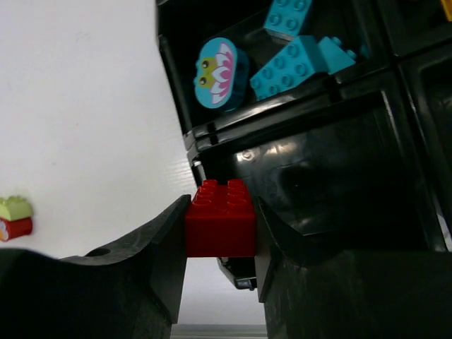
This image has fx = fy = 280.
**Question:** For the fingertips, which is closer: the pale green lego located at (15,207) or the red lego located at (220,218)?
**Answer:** The red lego

